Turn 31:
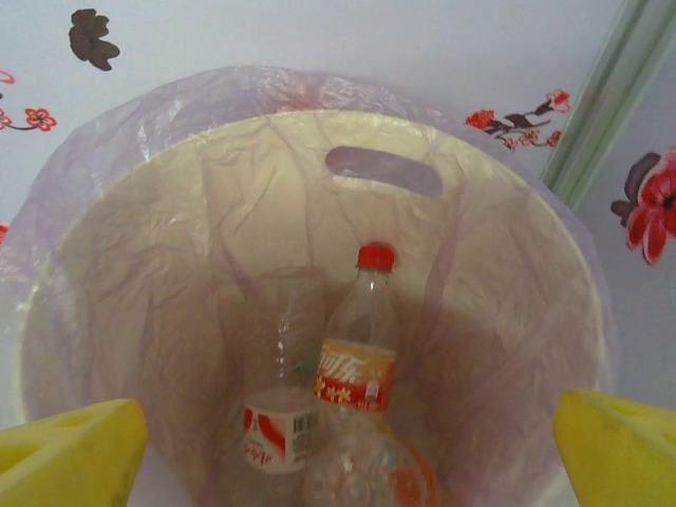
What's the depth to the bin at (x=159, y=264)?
approx. 27.9 cm
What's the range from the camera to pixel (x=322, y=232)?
approx. 35.2 cm
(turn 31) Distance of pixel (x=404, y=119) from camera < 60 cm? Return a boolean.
true
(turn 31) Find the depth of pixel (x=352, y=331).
approx. 33.3 cm
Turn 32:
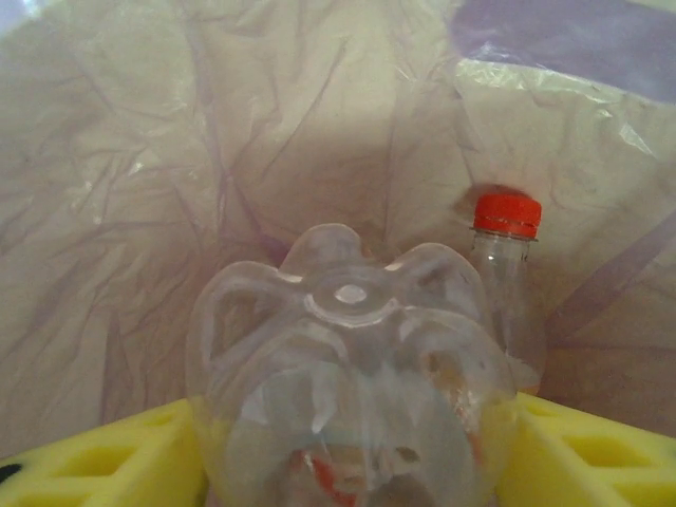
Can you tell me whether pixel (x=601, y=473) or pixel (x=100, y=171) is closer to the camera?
pixel (x=601, y=473)
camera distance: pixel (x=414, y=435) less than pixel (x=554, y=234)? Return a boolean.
true
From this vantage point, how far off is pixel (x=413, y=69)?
approx. 15.4 cm
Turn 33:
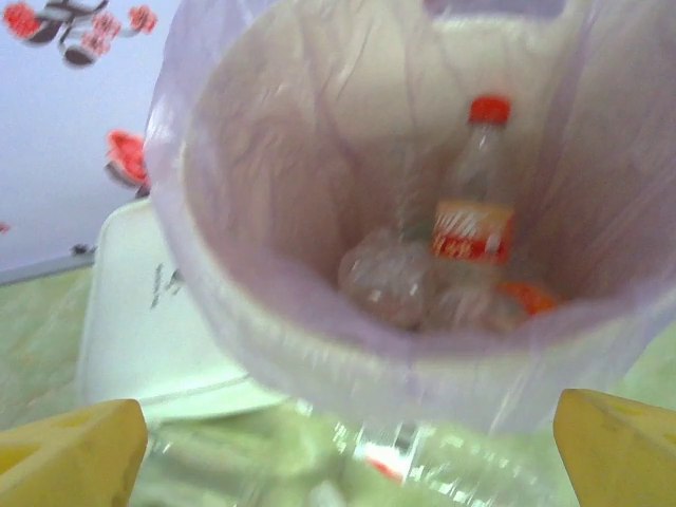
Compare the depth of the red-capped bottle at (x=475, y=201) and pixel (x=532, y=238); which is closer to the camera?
the red-capped bottle at (x=475, y=201)
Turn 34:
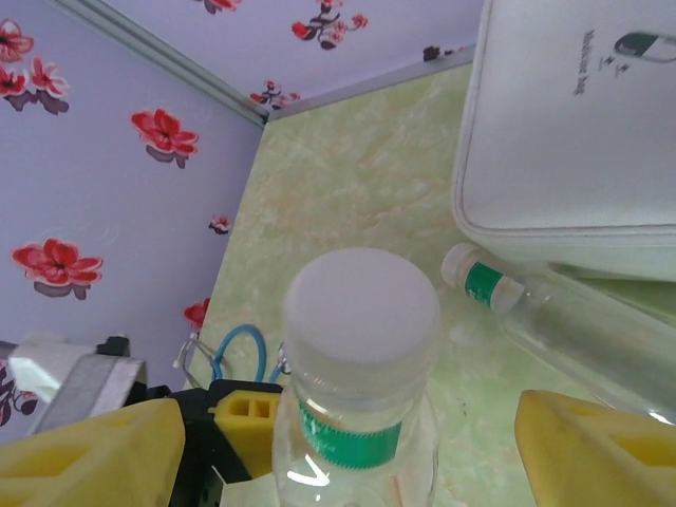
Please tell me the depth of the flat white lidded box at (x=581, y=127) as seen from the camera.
approx. 26.4 cm
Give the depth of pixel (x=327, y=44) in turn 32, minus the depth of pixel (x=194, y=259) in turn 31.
-16.7 cm
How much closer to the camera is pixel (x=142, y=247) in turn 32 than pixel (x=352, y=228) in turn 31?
20.5 cm
